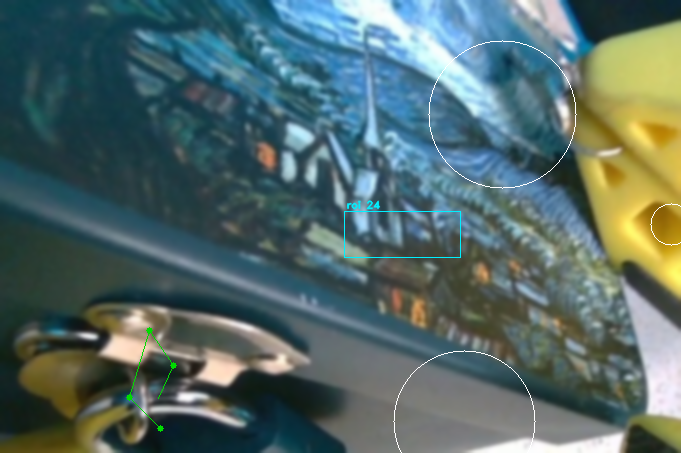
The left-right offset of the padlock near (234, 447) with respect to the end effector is 2.0 centimeters left.
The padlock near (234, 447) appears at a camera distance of 7.7 centimeters.
